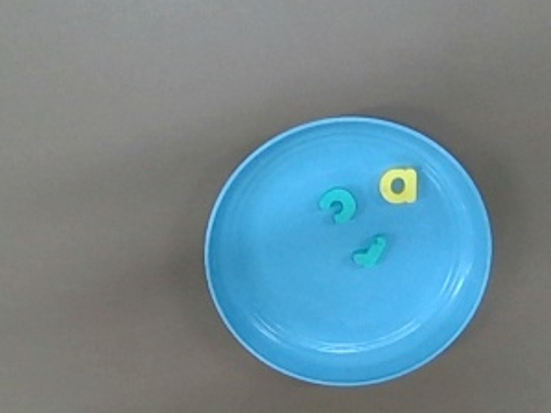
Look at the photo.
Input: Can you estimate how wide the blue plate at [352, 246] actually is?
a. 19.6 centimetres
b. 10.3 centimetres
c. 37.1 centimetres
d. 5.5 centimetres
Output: a
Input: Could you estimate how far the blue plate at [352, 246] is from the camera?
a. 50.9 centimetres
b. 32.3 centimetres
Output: a
